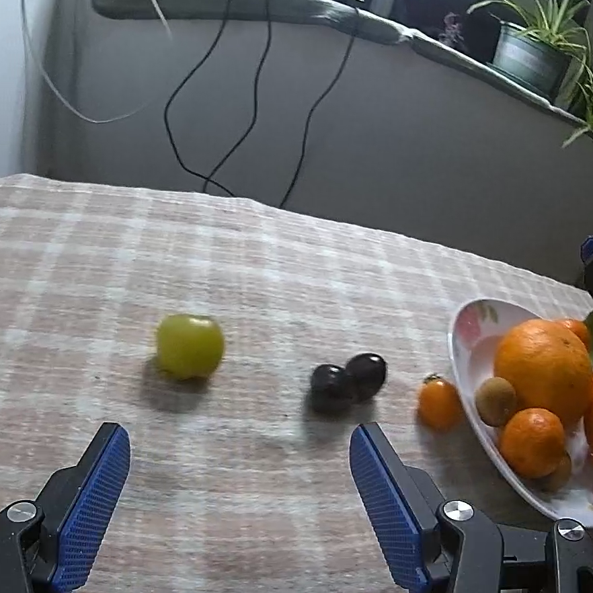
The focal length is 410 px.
the tabletop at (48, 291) z distance from camera: 8.6 inches.
the plate z-depth: 9.3 inches.
estimated width of the green fruit: 1.3 inches.
